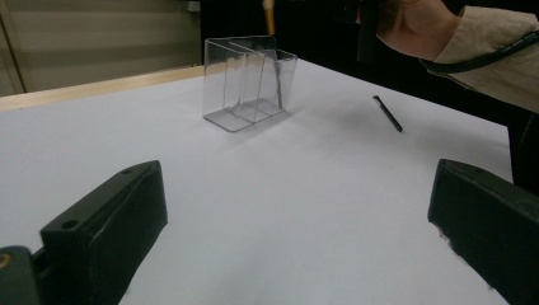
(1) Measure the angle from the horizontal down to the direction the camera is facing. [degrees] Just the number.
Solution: 32
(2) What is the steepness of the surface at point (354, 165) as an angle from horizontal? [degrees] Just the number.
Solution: 0
